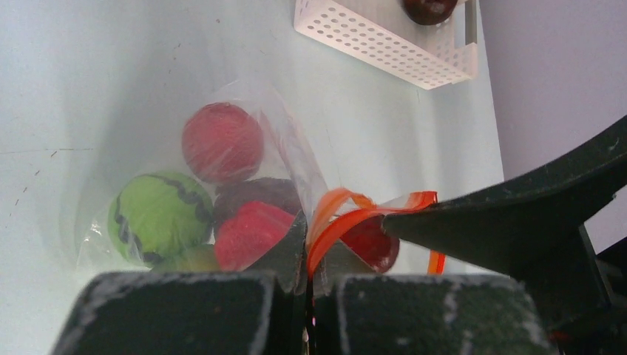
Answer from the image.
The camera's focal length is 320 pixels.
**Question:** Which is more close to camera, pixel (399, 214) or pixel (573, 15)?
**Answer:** Pixel (399, 214)

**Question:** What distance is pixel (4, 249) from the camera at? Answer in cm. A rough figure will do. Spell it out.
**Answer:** Twenty-five centimetres

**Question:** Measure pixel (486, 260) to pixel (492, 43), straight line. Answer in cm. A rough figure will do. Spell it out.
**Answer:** Seventy-three centimetres

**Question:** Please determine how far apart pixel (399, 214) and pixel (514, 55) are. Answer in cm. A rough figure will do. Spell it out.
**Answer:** Seventy-two centimetres

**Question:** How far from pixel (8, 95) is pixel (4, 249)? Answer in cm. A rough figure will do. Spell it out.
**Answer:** Twelve centimetres

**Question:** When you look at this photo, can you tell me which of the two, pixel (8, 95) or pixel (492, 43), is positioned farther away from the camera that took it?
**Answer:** Pixel (492, 43)

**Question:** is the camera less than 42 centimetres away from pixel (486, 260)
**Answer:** Yes

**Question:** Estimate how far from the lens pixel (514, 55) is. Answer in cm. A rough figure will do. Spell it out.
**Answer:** Sixty-nine centimetres

